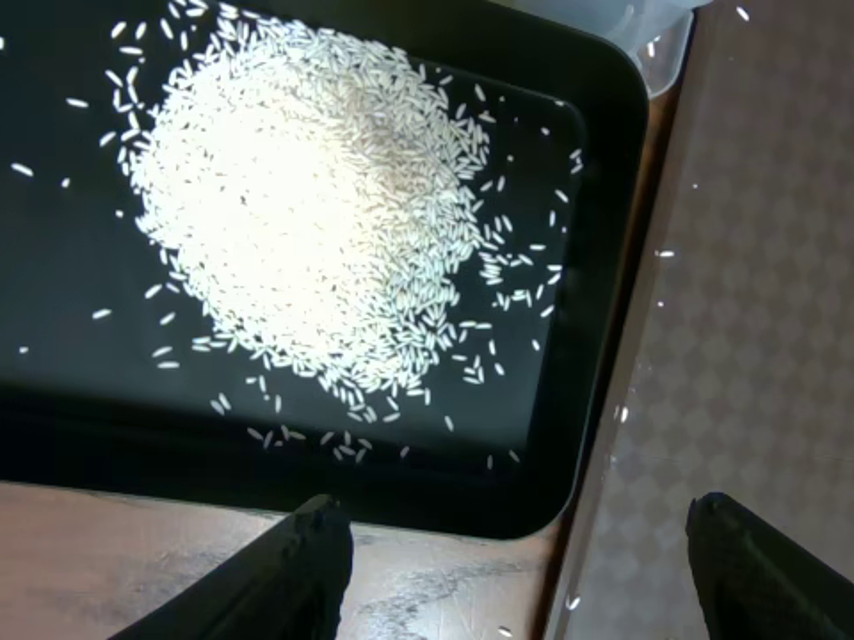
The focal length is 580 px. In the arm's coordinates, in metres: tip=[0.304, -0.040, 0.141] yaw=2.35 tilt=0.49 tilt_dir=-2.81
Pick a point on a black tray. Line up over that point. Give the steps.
Black tray: at (70, 415)
Spot straight below the gripper: (430, 395)
Error right in the image: about -0.135 m
Error up in the image: about -0.006 m
Image right, in the arm's axes = (cos(yaw), sin(yaw)) = (cos(2.35), sin(2.35)) = (-0.703, 0.711)
Image up, in the arm's axes = (-sin(yaw), cos(yaw)) = (-0.711, -0.703)
Move = error right * image right + error up * image up = -0.135 * (-0.703, 0.711) + (-0.006) * (-0.711, -0.703) = (0.099, -0.092) m
Goal = tip + move = (0.304, -0.040) + (0.099, -0.092) = (0.403, -0.132) m
Distance to move = sqrt(0.099^2 + (-0.092)^2) = 0.135 m
Lined up to begin with (within 0.02 m)? 0.135 >= 0.02, so no
